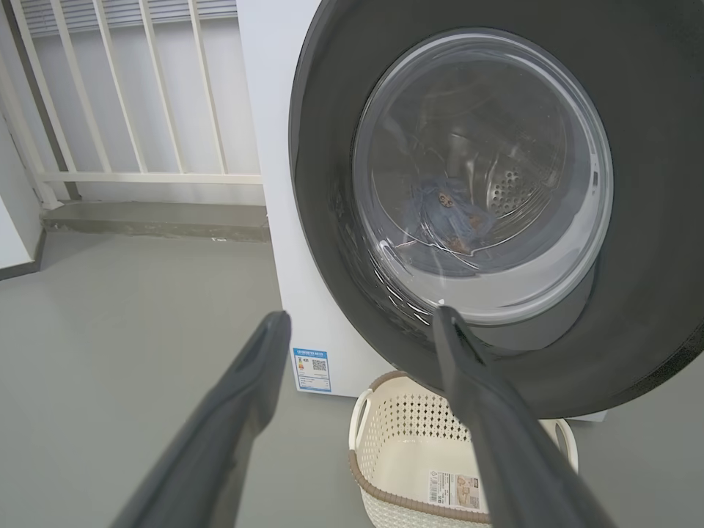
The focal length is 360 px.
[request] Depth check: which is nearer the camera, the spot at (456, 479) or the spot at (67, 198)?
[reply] spot at (456, 479)
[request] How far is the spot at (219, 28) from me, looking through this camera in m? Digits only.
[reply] 1.08
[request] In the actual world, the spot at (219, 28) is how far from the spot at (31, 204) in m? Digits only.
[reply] 1.10
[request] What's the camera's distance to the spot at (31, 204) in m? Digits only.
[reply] 1.47
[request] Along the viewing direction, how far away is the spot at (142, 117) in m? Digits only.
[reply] 1.30
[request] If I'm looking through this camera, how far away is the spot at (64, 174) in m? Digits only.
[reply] 1.54
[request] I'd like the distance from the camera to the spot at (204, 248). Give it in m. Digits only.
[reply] 1.37
